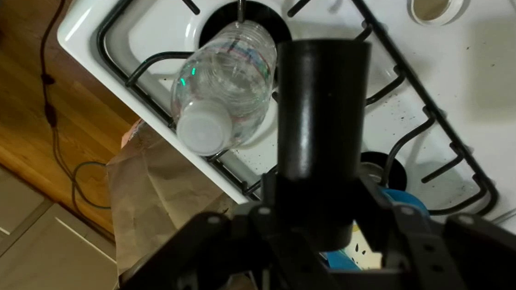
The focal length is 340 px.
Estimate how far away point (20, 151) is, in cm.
160.0
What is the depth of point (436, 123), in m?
0.374
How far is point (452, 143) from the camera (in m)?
0.376
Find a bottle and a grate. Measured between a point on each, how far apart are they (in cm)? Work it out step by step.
Bottle: at (222, 86), depth ≈ 18.9 cm
Grate: at (371, 26), depth ≈ 32.3 cm
Difference in the image plane ≈ 15.7 cm
Depth difference = 32.3 − 18.9 = 13.4 cm
Straight-line distance = √(difference in the image plane² + depth difference²) = √(15.7² + 13.4²) = 20.6 cm
